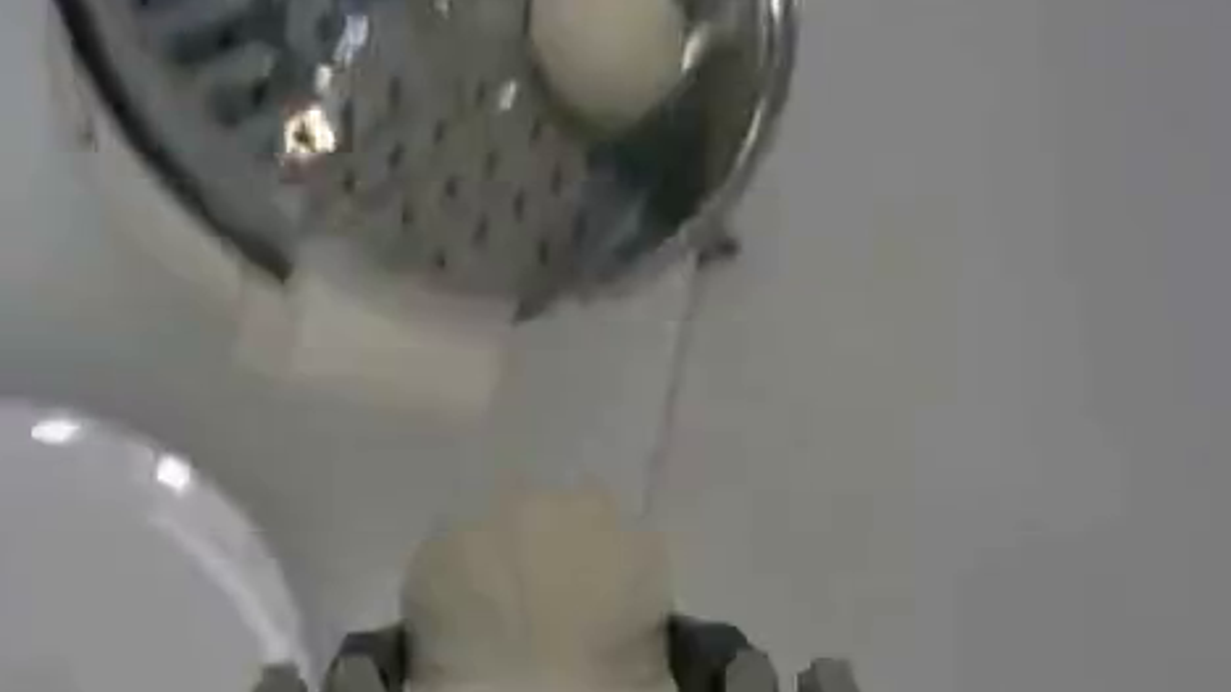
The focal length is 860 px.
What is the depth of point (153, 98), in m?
0.306
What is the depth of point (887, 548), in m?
0.678
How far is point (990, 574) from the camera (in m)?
0.687
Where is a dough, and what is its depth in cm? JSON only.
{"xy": [608, 24], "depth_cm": 36.7}
